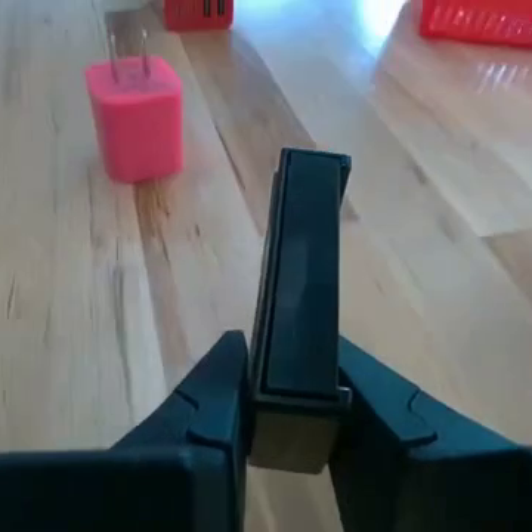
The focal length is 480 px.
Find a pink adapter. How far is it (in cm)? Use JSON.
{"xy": [133, 83], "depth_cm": 18.3}
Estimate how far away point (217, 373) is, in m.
0.082
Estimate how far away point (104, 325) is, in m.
0.154
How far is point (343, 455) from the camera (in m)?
0.080
